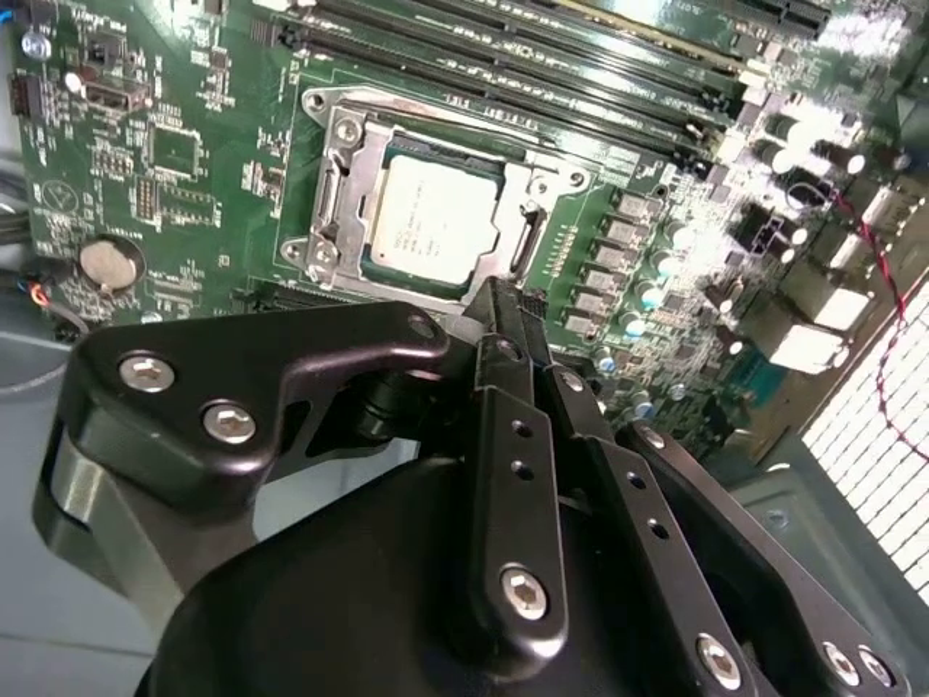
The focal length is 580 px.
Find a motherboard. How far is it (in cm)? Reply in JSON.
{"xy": [643, 160], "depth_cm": 20.5}
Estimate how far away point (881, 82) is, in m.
0.192
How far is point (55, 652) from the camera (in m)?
0.145
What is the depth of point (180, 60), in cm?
18.4
